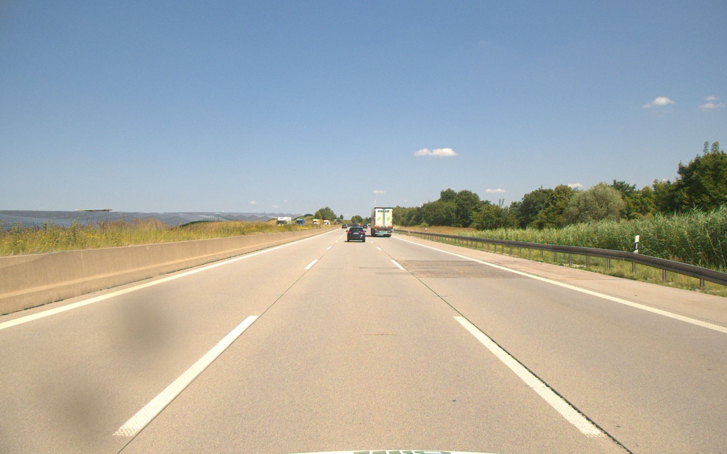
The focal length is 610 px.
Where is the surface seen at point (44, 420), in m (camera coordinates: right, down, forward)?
(-2.48, 1.44, 4.79)

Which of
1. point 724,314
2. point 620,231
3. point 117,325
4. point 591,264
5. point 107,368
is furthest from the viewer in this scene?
point 620,231

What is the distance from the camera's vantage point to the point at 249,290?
47.2ft

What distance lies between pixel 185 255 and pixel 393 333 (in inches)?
572

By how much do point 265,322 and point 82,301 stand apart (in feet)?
15.4

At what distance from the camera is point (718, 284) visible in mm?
16417

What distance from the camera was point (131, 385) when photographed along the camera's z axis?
5929mm

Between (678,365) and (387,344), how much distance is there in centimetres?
343

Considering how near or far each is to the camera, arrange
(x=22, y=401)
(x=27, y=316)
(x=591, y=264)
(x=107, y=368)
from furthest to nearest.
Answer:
(x=591, y=264) > (x=27, y=316) > (x=107, y=368) > (x=22, y=401)

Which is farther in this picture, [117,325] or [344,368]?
[117,325]

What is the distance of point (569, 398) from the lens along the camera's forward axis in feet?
18.4

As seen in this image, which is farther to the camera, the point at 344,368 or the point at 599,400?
the point at 344,368

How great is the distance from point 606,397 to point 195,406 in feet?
11.9

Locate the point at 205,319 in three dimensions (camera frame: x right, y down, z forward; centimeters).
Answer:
(-256, 143, 995)

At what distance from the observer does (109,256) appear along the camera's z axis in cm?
1512

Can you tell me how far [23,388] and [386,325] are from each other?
5055 mm

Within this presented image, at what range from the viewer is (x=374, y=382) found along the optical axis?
6.01m

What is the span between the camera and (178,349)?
299 inches

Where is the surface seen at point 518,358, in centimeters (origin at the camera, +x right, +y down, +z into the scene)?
(185, 149, 729)

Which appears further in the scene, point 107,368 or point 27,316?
point 27,316

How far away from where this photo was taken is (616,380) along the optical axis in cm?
615

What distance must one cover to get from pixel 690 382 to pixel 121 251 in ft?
44.8

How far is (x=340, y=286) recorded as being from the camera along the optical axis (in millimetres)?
15480
